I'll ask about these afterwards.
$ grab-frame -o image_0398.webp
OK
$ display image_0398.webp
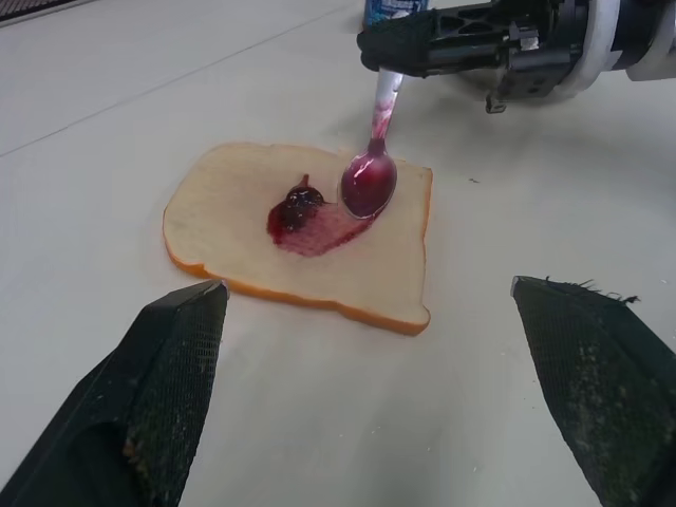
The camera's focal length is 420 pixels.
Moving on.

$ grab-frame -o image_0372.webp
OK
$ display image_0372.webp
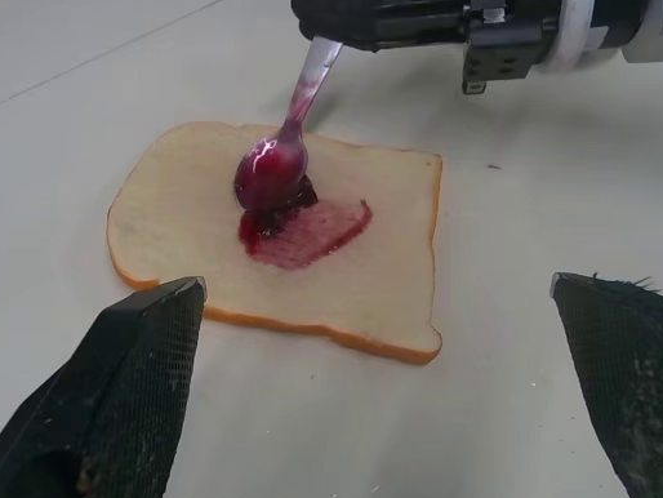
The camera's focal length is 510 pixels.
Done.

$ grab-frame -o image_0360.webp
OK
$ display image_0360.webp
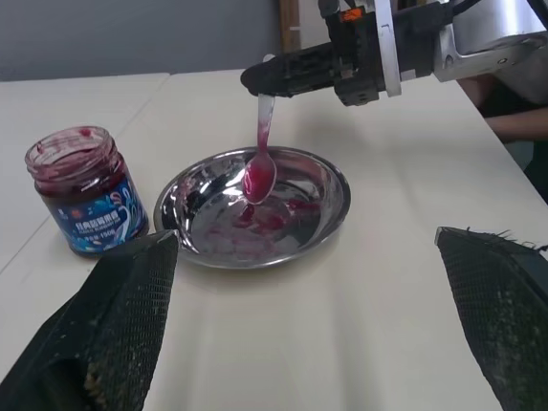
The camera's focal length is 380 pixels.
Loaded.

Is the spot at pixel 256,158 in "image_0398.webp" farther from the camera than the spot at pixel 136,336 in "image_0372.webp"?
yes

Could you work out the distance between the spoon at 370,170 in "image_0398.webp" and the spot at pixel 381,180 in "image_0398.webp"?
around 8 millimeters

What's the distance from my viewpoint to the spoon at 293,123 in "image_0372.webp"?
around 224 millimeters

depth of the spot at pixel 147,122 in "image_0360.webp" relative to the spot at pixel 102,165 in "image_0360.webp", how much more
around 220 millimeters

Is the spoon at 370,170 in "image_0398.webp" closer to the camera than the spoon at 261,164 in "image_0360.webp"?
yes

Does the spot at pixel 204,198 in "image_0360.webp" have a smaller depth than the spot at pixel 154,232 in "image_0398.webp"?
no

